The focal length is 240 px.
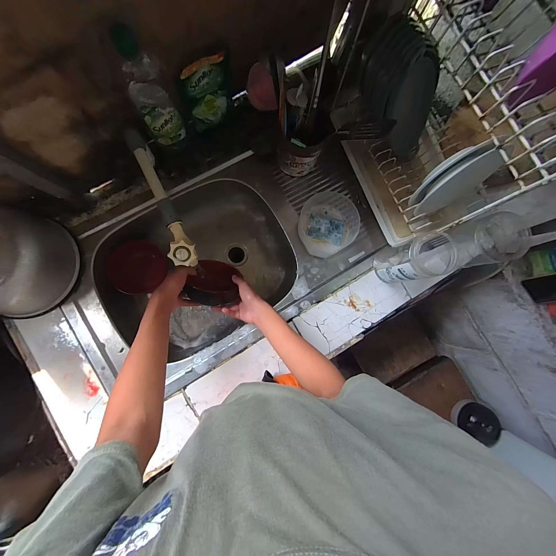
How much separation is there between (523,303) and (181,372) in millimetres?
947

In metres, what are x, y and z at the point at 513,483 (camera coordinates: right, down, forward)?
(0.140, 0.122, 0.142)

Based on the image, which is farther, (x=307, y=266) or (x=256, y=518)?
(x=307, y=266)

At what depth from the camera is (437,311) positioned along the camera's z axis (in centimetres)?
97.0

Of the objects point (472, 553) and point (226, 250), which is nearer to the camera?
point (472, 553)

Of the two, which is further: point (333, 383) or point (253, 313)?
point (253, 313)

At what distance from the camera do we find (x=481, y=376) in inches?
38.28

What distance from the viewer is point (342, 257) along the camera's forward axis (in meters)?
0.63

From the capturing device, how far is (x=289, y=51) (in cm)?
60.7

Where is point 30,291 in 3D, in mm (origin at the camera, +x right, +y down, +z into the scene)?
(-500, 28, 483)

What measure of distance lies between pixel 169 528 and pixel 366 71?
76.2 centimetres

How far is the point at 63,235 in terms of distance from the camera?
0.55 m

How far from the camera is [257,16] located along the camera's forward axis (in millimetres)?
467

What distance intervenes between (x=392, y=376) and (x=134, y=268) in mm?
986

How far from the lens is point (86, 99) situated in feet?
1.38

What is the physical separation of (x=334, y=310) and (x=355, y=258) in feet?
0.48

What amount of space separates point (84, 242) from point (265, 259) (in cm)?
45.5

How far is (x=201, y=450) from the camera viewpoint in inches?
9.56

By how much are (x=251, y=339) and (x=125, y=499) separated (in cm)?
37.4

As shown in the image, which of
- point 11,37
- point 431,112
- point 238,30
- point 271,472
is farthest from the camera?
point 431,112

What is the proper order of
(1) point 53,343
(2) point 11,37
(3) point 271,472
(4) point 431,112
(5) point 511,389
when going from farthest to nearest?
1. (5) point 511,389
2. (4) point 431,112
3. (1) point 53,343
4. (2) point 11,37
5. (3) point 271,472

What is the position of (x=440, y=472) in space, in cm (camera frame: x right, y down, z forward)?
(10.8, 13.0, 16.0)

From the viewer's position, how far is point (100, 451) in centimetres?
24.5
